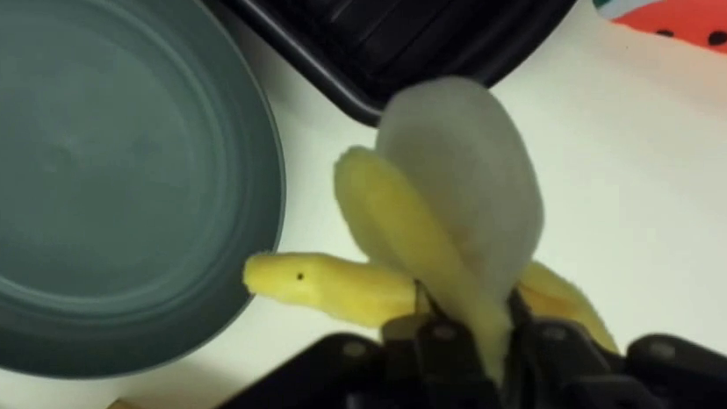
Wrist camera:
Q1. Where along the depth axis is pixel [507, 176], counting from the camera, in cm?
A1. Estimated at 14.9 cm.

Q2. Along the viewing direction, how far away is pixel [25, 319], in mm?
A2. Maybe 381 mm.

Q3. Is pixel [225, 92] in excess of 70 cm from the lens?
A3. no

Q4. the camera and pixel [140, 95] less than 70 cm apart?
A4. yes

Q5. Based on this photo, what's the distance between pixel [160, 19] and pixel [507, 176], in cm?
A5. Just about 21.5 cm.

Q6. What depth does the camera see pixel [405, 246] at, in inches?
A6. The depth is 5.4 in.

